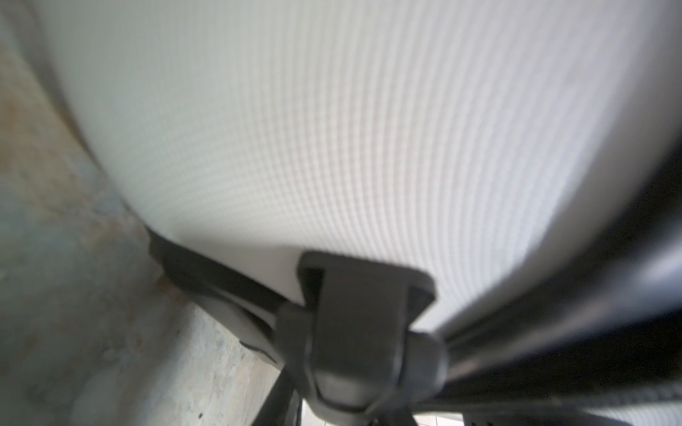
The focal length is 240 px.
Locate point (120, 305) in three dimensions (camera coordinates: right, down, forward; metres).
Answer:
(-0.059, 0.021, 0.067)

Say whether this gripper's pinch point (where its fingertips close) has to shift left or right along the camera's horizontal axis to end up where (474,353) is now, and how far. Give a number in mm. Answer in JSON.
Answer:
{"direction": "right", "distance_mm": 37}

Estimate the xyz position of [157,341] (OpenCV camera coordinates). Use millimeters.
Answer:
(-59, 37, 81)

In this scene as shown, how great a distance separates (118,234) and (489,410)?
0.111 metres

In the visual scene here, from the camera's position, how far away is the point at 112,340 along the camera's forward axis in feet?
0.214

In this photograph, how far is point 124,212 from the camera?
65mm

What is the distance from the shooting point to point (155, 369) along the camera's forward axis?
82mm

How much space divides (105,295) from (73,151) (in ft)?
0.111

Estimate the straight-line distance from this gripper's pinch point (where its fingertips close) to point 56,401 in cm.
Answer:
7.5

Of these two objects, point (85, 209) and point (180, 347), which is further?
point (180, 347)

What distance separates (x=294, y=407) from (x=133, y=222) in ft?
0.226

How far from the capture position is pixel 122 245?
0.065 metres

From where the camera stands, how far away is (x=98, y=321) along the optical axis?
6.1 cm

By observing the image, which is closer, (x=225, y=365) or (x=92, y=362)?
(x=92, y=362)

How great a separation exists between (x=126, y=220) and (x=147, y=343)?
0.127 ft

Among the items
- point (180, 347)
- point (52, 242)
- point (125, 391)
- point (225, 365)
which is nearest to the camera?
point (52, 242)

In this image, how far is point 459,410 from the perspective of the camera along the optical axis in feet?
0.232

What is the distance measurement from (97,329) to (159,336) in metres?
0.023

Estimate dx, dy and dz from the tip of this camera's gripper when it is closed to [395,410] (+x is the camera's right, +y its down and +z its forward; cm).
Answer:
(1.7, -0.9, -3.7)

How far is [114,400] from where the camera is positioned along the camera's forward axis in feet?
0.221

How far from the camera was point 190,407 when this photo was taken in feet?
0.338

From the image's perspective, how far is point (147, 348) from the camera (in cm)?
7.7

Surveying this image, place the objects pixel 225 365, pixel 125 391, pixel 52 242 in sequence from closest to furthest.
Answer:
pixel 52 242
pixel 125 391
pixel 225 365

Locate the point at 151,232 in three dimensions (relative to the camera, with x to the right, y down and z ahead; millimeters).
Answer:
(-50, 2, 67)

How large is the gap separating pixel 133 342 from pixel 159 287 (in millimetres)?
16

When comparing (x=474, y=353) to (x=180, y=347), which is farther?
(x=180, y=347)

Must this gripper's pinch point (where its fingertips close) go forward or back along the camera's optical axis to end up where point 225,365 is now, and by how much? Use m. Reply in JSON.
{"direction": "forward", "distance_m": 0.036}
